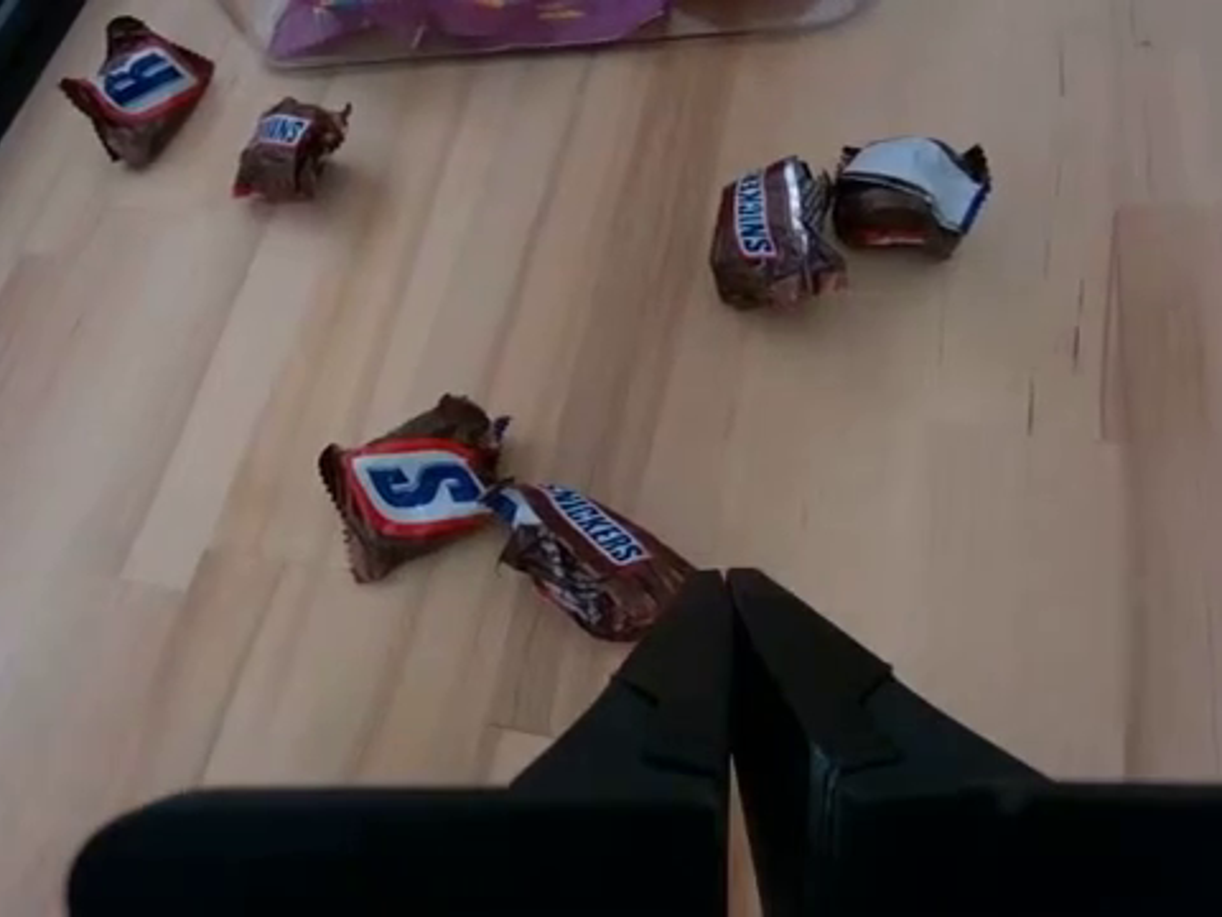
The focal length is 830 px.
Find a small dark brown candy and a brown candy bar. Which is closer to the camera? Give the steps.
Small dark brown candy: pixel (594, 561), depth: about 18.8 cm
Brown candy bar: pixel (141, 92), depth: about 28.3 cm
Comparison: 18.8 < 28.3
Closer: small dark brown candy
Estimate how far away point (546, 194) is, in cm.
25.5
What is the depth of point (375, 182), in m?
0.269
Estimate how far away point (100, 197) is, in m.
0.288
